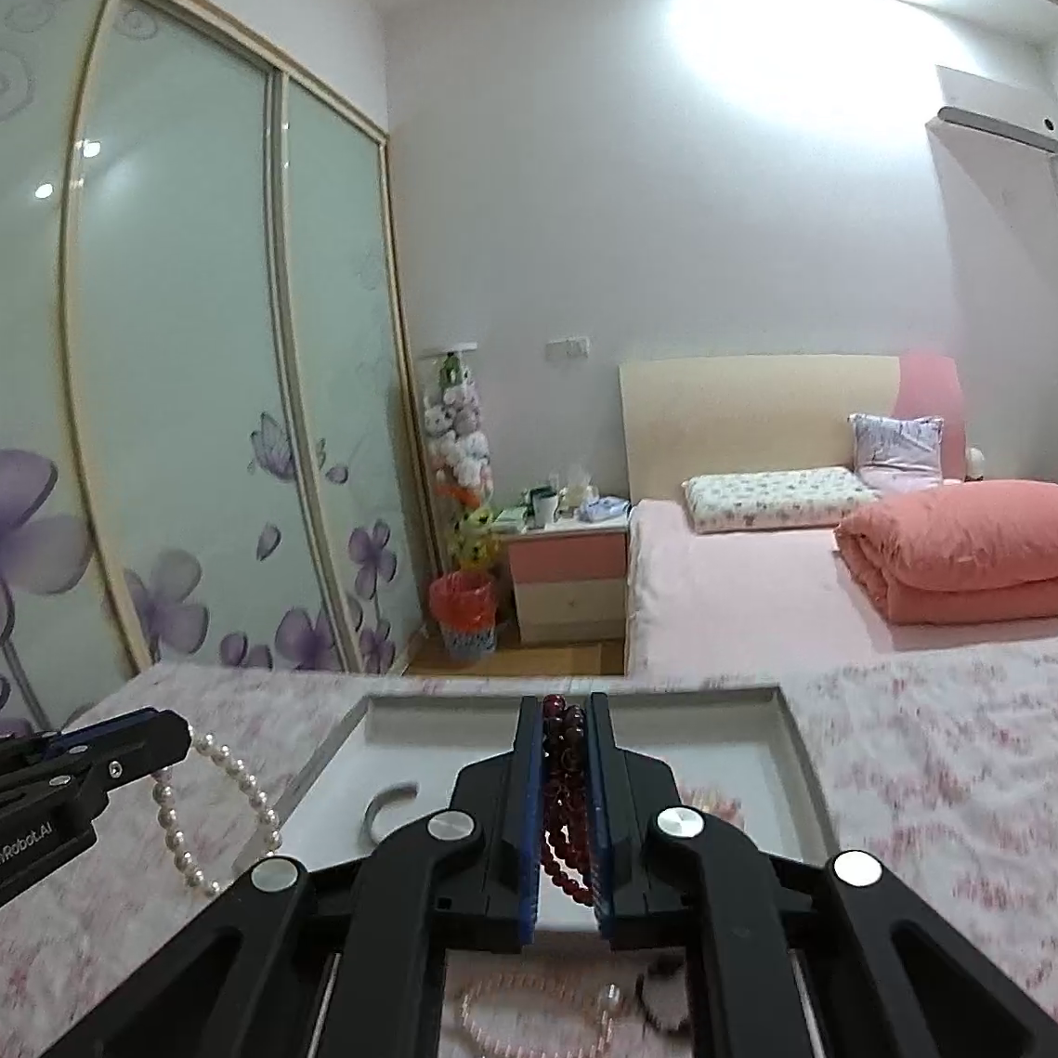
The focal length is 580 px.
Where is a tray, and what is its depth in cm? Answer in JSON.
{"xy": [727, 743], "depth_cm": 38.5}
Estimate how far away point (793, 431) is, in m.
2.112
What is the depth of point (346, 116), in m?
1.597
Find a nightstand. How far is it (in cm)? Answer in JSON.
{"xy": [567, 571], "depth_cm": 212.4}
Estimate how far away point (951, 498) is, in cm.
115.7
